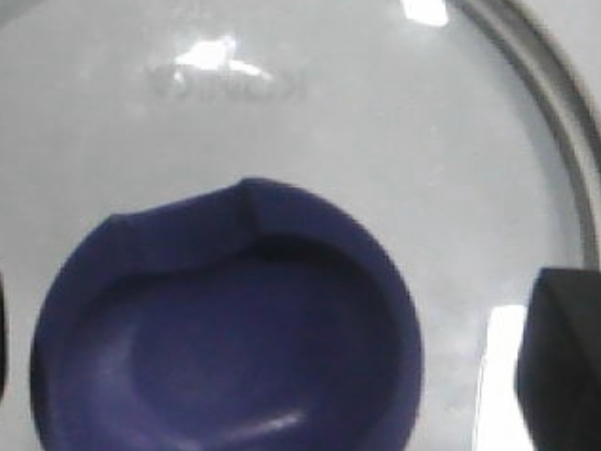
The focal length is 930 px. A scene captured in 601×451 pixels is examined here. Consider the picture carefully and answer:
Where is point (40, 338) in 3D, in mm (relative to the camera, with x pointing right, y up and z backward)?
(-40, -17, -144)

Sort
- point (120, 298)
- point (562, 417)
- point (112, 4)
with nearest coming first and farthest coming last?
point (562, 417) < point (120, 298) < point (112, 4)

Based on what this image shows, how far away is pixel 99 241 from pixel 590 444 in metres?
0.079

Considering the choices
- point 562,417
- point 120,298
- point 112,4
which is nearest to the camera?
point 562,417

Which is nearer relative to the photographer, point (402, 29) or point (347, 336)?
point (347, 336)

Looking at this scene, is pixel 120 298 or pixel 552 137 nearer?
pixel 120 298

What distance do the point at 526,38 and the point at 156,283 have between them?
95 millimetres

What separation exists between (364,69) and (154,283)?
75 mm

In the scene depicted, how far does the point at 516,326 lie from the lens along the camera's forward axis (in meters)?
0.209

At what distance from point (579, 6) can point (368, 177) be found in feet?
0.191

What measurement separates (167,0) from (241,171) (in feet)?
0.129

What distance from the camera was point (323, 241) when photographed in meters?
0.146

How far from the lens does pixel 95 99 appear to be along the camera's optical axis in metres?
0.193

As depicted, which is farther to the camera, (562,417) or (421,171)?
(421,171)

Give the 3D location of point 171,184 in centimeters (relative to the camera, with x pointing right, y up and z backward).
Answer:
(-2.7, 0.9, -19.7)

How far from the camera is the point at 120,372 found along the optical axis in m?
0.150

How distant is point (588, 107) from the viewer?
194mm

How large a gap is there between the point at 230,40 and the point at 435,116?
4.7 centimetres

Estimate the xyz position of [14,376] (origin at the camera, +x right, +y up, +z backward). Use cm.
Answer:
(-6.0, -3.1, -20.0)

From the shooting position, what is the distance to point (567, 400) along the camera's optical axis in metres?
0.099

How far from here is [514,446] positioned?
0.212 m

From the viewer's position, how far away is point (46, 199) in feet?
0.640

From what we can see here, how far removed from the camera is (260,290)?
151 millimetres
